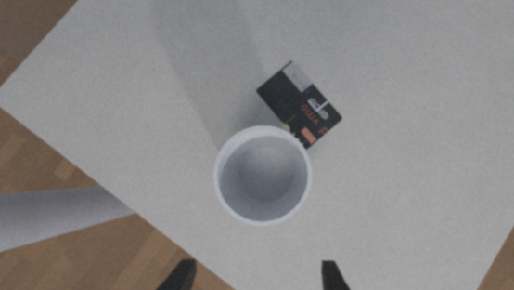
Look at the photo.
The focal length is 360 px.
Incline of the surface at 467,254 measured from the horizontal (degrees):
0°
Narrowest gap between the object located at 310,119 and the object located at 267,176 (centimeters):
1.7 centimetres
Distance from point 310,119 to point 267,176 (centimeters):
7.6 centimetres
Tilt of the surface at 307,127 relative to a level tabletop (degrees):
0°
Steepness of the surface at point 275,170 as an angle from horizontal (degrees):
0°
